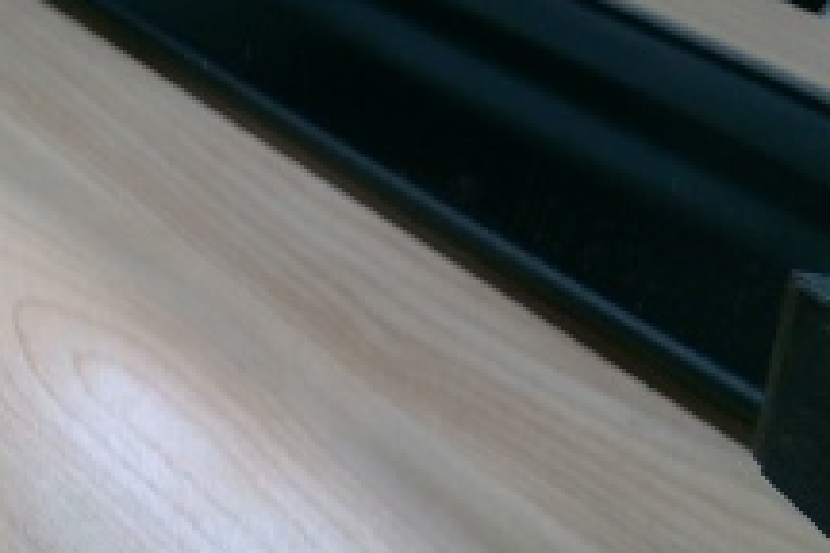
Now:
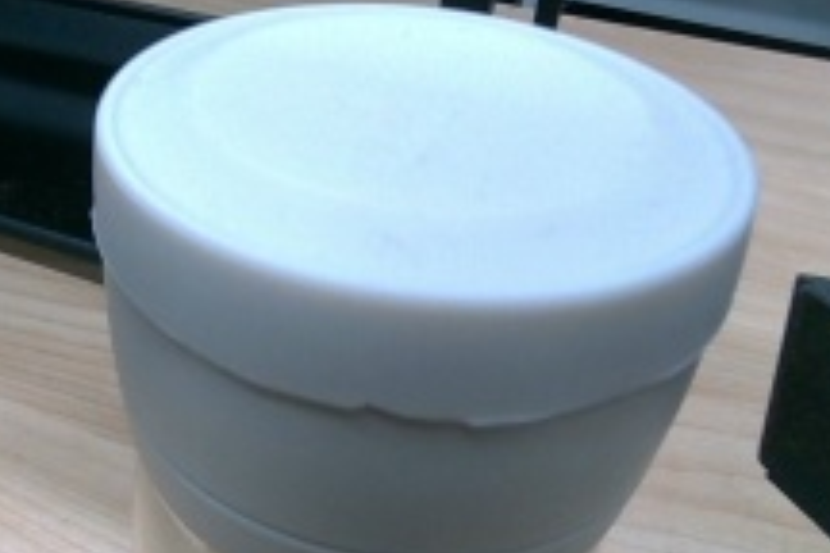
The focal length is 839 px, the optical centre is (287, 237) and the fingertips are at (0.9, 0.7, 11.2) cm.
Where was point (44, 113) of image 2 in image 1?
[487, 92]
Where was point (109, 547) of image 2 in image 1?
out of view
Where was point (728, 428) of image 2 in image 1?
out of view
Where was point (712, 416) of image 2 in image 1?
out of view
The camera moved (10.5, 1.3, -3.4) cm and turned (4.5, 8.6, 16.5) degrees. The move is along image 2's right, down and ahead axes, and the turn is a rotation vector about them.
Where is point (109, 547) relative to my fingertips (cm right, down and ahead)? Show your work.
Same point in image 1: out of view, so can't triangulate
Depth ≈ 18.7 cm
Right of the camera = (x - centre x) × depth / focal length = (109 - 287) × 18.7 / 839 = -4.0 cm
Down from the camera = (y - centre y) × depth / focal length = (547 - 237) × 18.7 / 839 = 6.9 cm
From the fingertips = (right, down, depth) - fingertips = (-4.0, 6.9, 18.7) - (0.9, 0.7, 11.2) = (-4.9, 6.2, 7.5) cm
Would the fingertips close on that exact spot? no
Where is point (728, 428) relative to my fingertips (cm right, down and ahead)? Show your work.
Same point in image 1: out of view, so can't triangulate
Depth ≈ 23.3 cm
Right of the camera ≈ 12.4 cm
Down from the camera ≈ 5.4 cm
From the fingertips = (right, down, depth) - fingertips = (12.4, 5.4, 23.3) - (0.9, 0.7, 11.2) = (11.5, 4.7, 12.1) cm
Would the fingertips close on that exact spot? no
